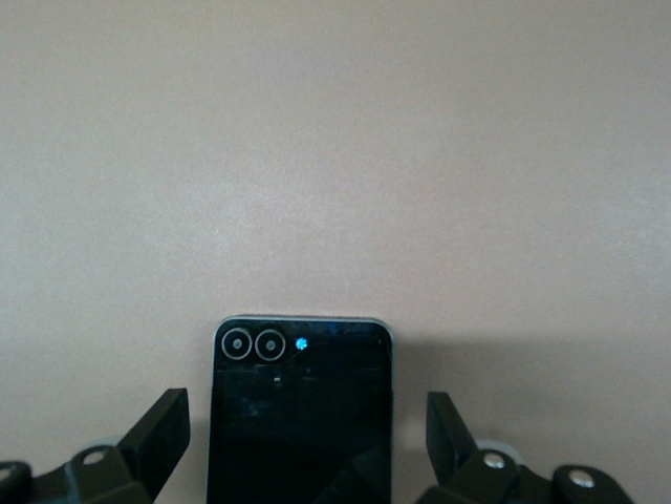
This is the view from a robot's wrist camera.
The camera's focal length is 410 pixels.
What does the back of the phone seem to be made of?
It looks like dark, glossy glass or a similar shiny material.

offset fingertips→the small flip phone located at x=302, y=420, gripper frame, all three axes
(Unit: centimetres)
left by 0.3; down by 0.5; back by 0.6

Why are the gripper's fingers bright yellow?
They aren't yellow; the gripper's fingers are black.

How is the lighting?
Fairly dim, with soft shadows.

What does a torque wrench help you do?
It helps you tighten a bolt or nut to a specific torque.

